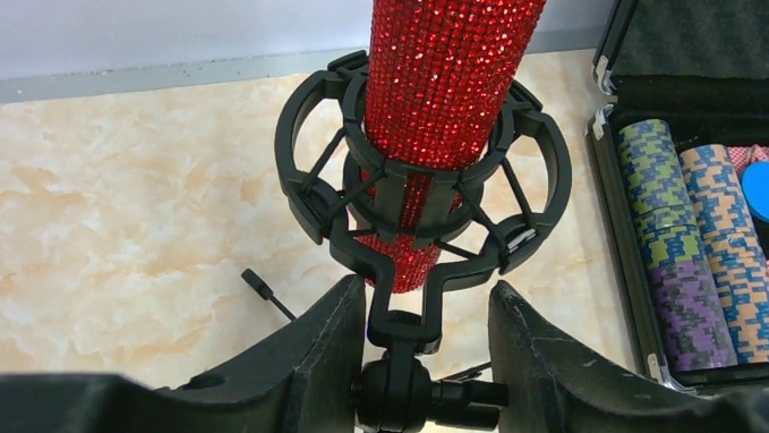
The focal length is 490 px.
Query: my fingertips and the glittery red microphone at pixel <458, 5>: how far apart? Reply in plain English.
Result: My estimate: 0.08 m.
